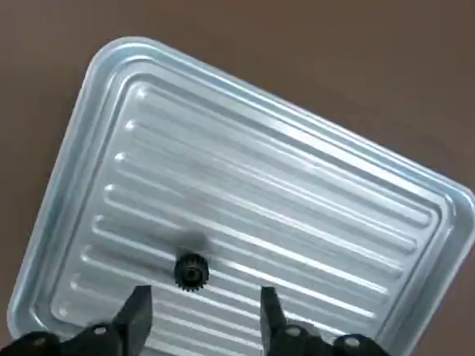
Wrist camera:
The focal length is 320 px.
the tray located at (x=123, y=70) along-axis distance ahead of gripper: 29 millimetres
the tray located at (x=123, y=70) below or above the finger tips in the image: Above
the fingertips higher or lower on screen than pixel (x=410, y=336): Higher
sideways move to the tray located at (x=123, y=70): 46 millimetres to the left
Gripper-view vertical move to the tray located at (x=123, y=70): Up
